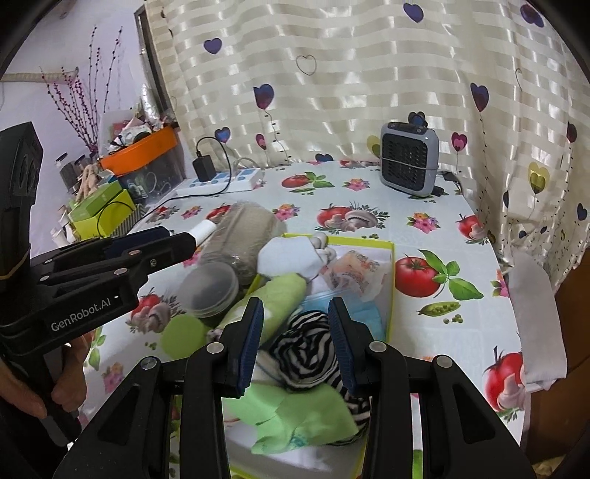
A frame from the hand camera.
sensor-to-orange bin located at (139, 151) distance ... 499 mm
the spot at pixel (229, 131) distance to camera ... 552 mm
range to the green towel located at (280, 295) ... 213 mm
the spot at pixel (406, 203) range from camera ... 369 mm
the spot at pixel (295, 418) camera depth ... 123 mm
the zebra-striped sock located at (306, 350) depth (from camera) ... 171 mm
